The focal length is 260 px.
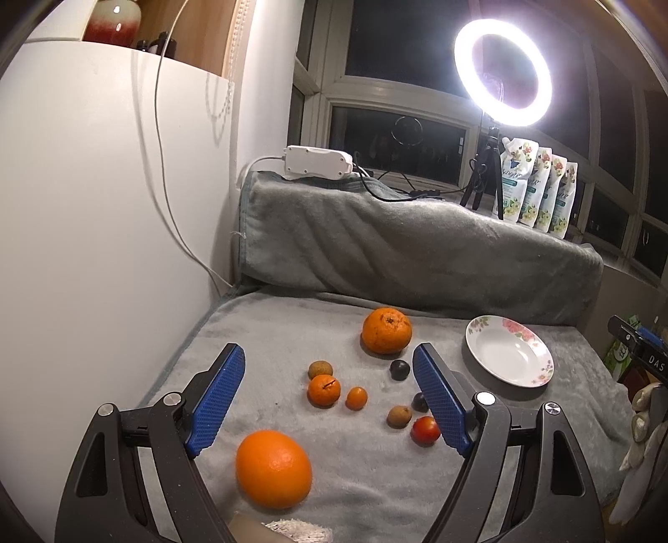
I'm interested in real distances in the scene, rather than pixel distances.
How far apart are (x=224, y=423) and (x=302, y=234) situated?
1.038ft

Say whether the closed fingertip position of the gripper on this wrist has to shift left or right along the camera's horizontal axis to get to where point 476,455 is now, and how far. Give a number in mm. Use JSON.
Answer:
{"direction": "right", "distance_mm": 41}

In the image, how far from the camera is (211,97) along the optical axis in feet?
0.922

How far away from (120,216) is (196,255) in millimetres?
166

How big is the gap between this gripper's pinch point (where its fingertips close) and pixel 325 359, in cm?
22.3

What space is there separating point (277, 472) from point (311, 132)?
1136 mm

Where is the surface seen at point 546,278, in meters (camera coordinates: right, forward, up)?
(0.452, 0.392, -0.001)

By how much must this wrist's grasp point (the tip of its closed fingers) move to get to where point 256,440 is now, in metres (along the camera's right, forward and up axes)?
(-0.059, 0.045, -0.098)

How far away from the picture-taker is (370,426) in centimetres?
24.8

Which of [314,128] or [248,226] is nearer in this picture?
[248,226]

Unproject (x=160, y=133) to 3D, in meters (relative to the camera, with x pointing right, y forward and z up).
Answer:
(-0.194, 0.213, 0.166)

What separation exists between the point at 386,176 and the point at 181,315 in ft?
3.470

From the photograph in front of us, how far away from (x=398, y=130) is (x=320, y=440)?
1186mm

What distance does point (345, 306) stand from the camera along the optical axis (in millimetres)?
455

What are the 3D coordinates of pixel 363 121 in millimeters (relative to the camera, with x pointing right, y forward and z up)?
(154, 1007, 710)

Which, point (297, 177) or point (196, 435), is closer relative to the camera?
point (196, 435)

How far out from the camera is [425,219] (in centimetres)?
38.4

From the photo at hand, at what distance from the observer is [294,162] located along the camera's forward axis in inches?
17.16

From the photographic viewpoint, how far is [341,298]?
0.467 m

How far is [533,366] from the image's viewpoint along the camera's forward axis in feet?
1.014

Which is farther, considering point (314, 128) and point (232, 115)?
point (314, 128)

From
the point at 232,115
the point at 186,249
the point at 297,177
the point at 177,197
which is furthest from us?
the point at 297,177

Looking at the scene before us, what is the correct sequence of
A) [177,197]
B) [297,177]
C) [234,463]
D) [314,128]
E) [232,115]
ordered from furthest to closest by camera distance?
[314,128], [297,177], [232,115], [177,197], [234,463]

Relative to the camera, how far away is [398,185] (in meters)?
1.111

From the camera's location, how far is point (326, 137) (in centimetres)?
102.9

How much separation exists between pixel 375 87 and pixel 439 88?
289 millimetres

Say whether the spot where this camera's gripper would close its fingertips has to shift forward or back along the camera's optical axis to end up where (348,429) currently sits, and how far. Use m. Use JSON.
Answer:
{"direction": "forward", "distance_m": 0.112}
